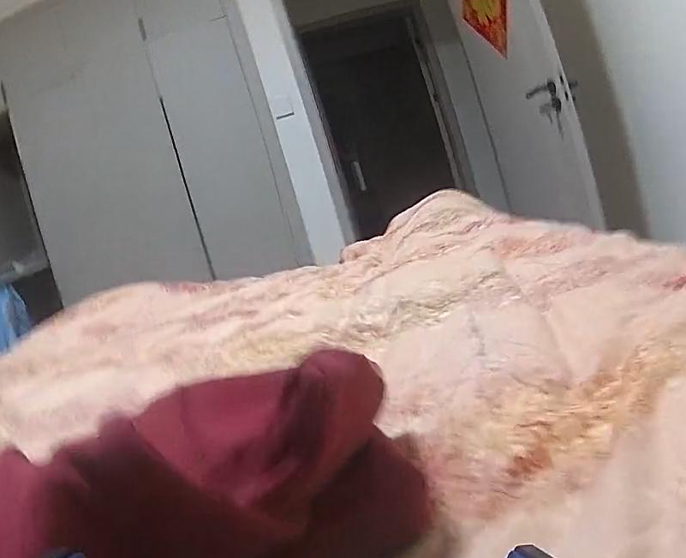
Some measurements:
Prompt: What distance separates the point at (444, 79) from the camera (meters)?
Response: 4.18 m

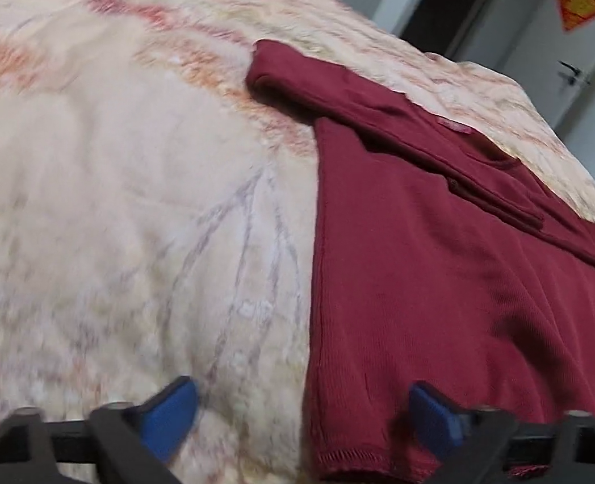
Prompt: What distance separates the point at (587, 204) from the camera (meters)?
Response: 0.65 m

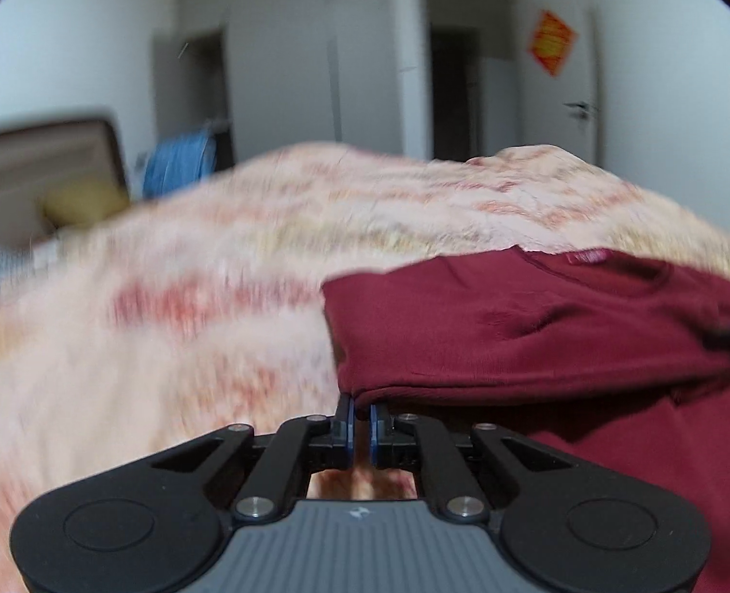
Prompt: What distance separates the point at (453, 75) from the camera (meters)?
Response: 3.48 m

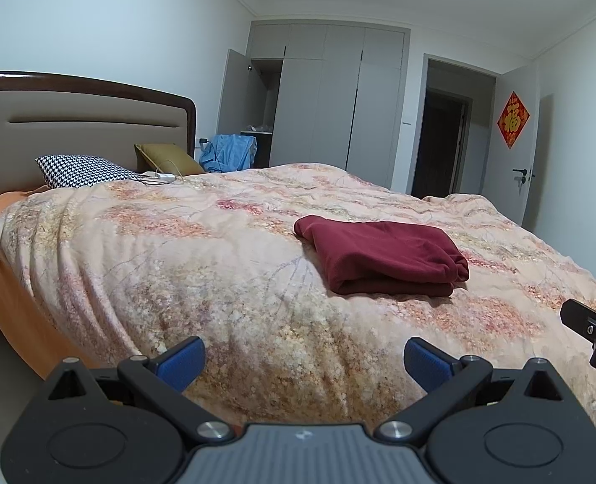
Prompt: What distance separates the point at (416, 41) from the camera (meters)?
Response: 2.64 m

